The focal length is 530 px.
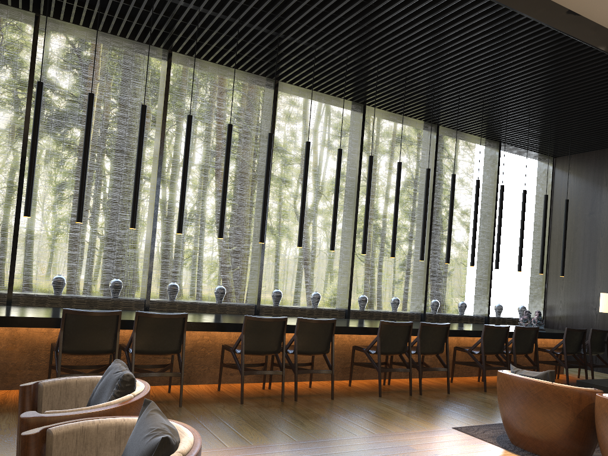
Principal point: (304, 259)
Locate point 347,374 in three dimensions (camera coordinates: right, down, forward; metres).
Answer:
(0.53, 1.43, 6.51)

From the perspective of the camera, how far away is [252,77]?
7.23 meters

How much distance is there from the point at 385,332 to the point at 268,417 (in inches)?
73.1

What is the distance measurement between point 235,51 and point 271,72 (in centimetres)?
67

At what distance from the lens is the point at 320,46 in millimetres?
6143

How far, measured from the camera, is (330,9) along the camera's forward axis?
17.5 feet

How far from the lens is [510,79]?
21.8 feet

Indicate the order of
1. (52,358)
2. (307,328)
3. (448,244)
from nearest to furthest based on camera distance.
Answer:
(52,358) < (307,328) < (448,244)

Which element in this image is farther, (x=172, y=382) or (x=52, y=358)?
(x=172, y=382)

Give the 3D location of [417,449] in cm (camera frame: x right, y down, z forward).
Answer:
(86, 144, 399)

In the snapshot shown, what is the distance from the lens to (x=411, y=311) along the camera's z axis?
8919 millimetres

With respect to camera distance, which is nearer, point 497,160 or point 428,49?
point 428,49

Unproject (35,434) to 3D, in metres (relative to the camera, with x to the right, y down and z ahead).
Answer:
(-1.03, 0.67, 2.02)

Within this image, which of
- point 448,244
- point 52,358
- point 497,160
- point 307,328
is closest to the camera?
point 52,358

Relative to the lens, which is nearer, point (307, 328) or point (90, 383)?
point (90, 383)

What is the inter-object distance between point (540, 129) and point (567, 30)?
3.46m

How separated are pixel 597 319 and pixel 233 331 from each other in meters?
6.98

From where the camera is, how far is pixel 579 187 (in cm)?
972

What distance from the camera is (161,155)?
6581 millimetres

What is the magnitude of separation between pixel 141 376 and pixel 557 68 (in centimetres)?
579

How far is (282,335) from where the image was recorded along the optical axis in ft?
17.2

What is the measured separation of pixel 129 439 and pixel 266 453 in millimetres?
1738

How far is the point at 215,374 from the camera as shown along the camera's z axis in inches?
224
